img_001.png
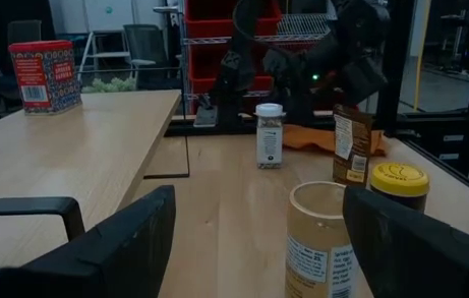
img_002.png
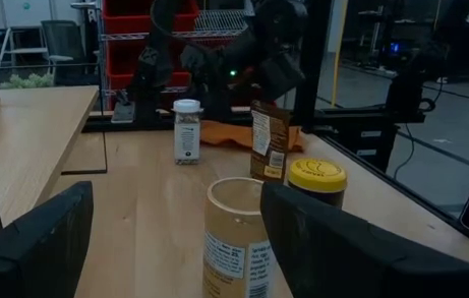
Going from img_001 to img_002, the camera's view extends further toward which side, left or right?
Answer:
right
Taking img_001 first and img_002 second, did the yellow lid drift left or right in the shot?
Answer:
left
